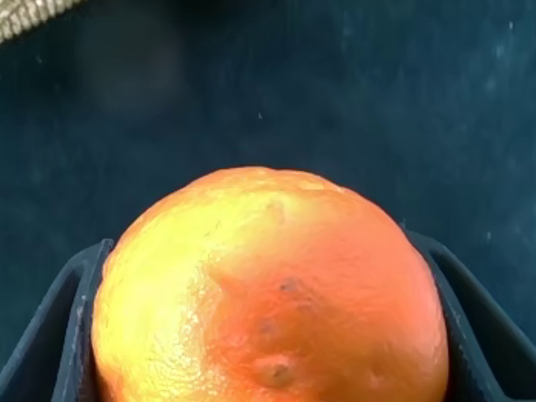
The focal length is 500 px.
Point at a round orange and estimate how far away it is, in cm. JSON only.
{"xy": [271, 341], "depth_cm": 7.4}
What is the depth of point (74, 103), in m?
0.140
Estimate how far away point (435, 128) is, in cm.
16.7
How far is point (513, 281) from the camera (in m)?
0.173
